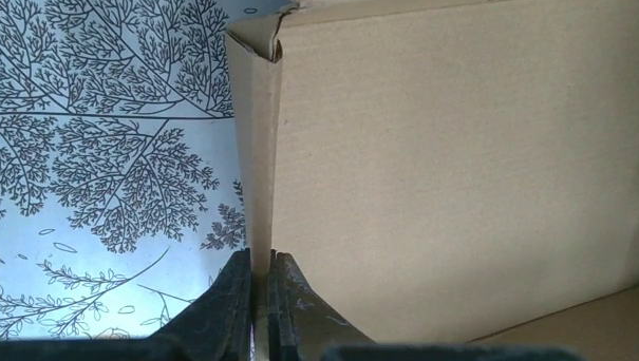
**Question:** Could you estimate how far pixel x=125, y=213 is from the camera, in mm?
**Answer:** ~177 mm.

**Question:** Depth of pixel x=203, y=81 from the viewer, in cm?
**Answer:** ~17.2 cm.

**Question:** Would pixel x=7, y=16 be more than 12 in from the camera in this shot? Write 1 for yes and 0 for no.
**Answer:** 0

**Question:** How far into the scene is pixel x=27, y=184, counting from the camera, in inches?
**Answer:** ~6.3 in.

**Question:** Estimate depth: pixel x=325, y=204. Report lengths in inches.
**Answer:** ~7.5 in.

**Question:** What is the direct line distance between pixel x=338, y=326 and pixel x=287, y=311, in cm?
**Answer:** ~1.2 cm.

